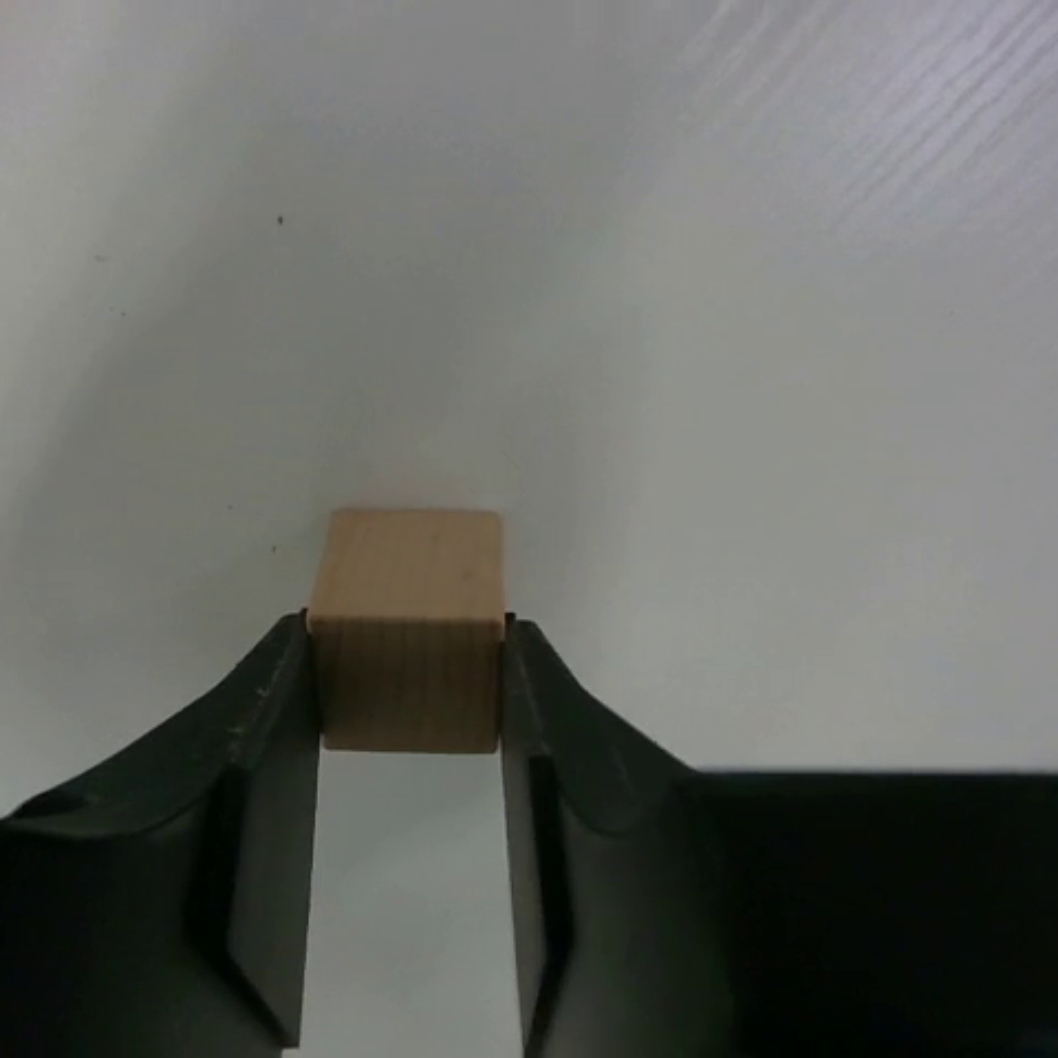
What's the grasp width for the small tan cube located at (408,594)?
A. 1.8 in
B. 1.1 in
B. 1.1 in
